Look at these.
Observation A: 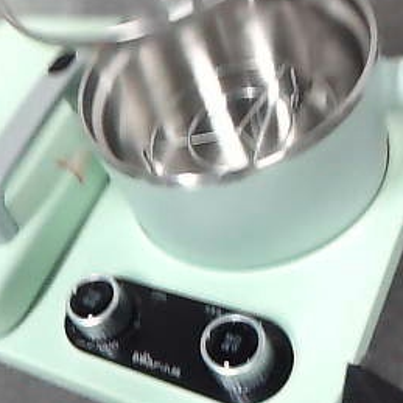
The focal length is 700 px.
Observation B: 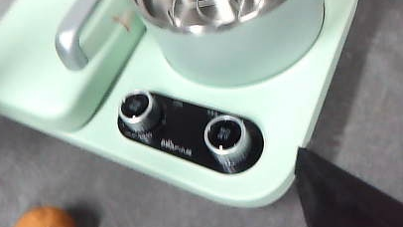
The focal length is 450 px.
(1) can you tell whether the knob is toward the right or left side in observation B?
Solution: left
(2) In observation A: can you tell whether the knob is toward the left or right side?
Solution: left
